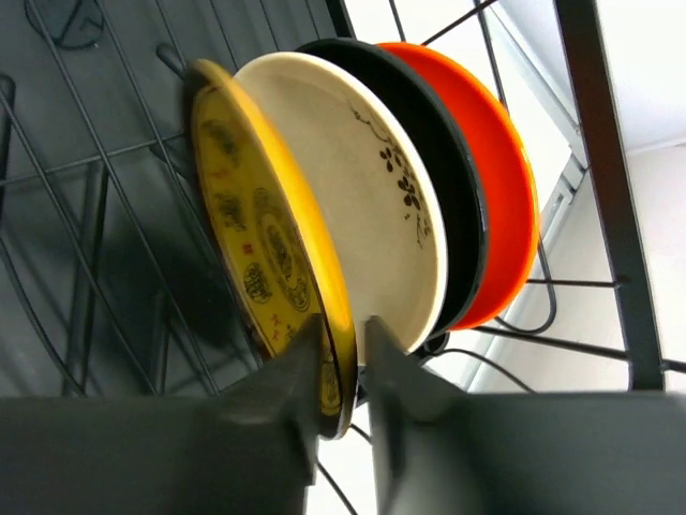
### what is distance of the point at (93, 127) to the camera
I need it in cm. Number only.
22.5

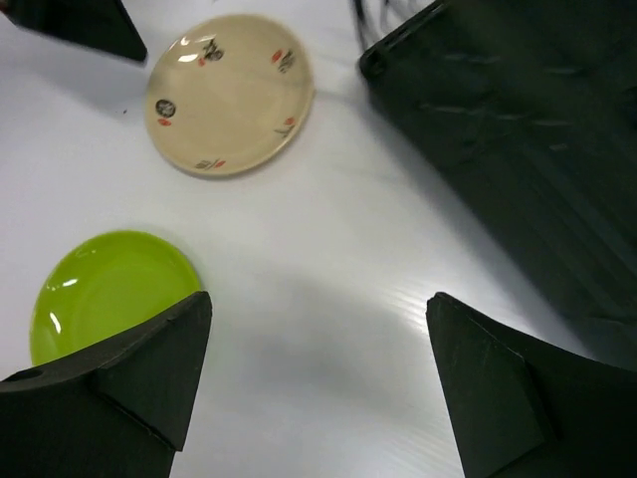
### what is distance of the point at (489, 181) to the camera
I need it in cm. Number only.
27.8

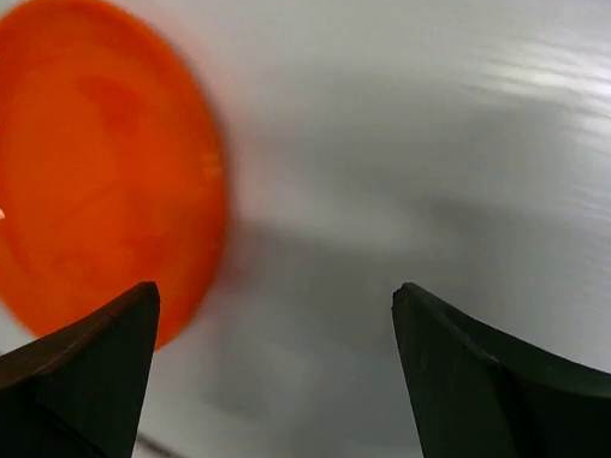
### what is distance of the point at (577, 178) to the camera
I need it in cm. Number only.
13.1

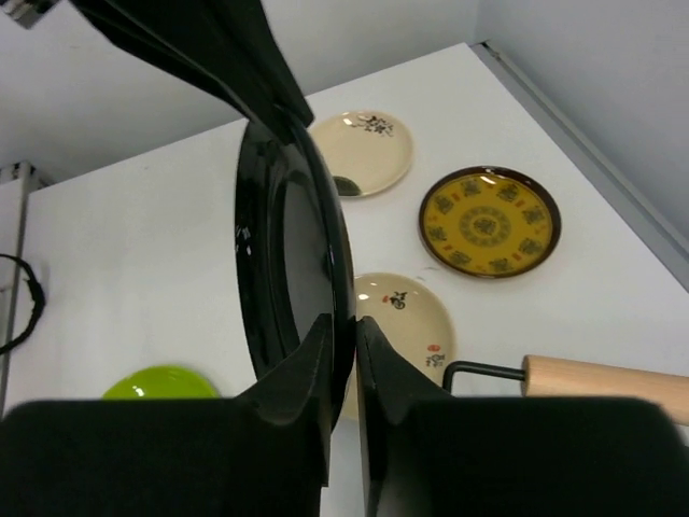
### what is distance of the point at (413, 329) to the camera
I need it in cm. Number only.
42.3

